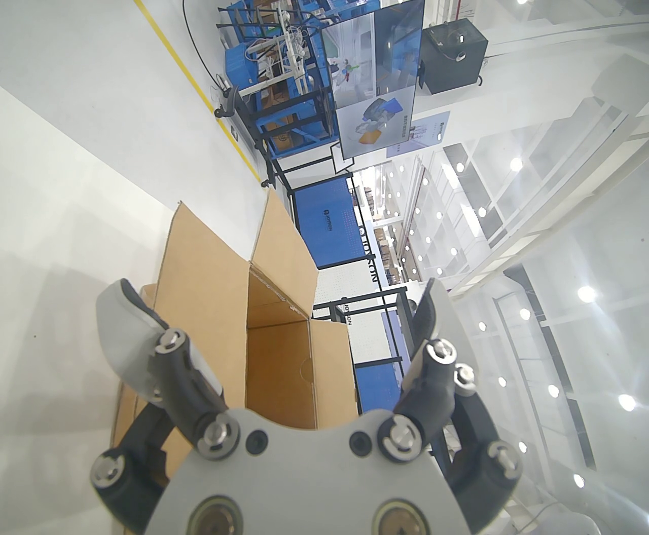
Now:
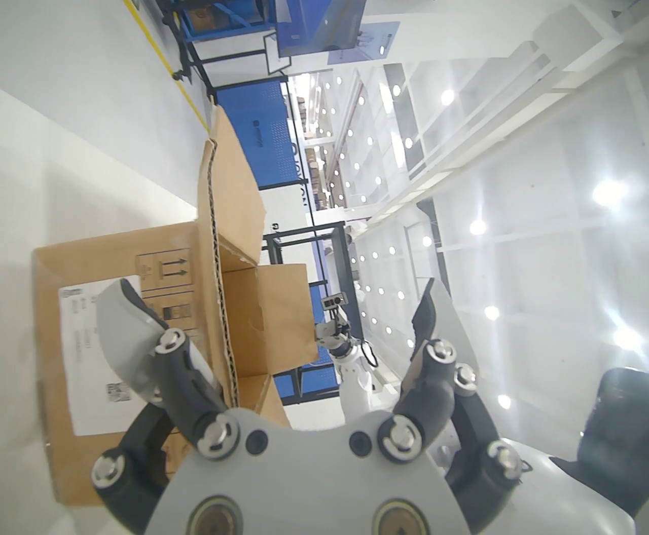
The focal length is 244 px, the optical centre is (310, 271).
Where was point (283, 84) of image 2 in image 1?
[348, 179]
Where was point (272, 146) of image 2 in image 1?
[341, 229]
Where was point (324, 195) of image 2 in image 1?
[396, 270]
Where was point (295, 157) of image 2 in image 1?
[362, 237]
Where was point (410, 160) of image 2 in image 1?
[487, 229]
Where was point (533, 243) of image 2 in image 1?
out of view
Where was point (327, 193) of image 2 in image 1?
[399, 268]
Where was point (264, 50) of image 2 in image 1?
[331, 156]
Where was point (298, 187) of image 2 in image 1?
[366, 262]
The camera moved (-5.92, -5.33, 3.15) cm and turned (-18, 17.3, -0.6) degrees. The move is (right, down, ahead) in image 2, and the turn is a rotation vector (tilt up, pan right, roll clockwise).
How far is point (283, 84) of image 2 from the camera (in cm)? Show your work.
In image 1: (348, 179)
Lens distortion: too large to triangulate
Depth ≈ 325.6 cm
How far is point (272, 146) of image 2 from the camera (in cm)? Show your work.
In image 1: (341, 229)
Lens distortion: small
With the camera's turn undone = (341, 229) rotated by (18, -17.3, 0.6) degrees = (266, 141)
Disparity in x = 266 − 272 = -6 px, too small to triangulate
Depth ≈ 326.6 cm
